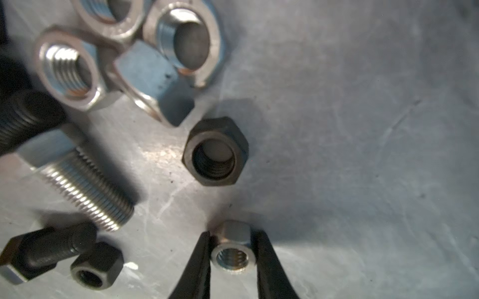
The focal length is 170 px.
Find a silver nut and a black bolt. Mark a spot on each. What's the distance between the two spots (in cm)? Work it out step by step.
Silver nut: at (233, 258), depth ≈ 9.0 cm
Black bolt: at (68, 242), depth ≈ 8.9 cm
Gap in the image plane ≈ 8.8 cm
Depth gap = 9.0 - 8.9 = 0.1 cm
Distance = √(gap in the image plane² + depth gap²) = √(8.8² + 0.1²) = 8.8 cm
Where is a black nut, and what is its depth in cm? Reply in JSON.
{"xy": [217, 147], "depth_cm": 7.5}
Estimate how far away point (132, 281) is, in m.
0.122
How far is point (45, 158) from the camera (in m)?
0.061
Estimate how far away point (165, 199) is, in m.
0.090
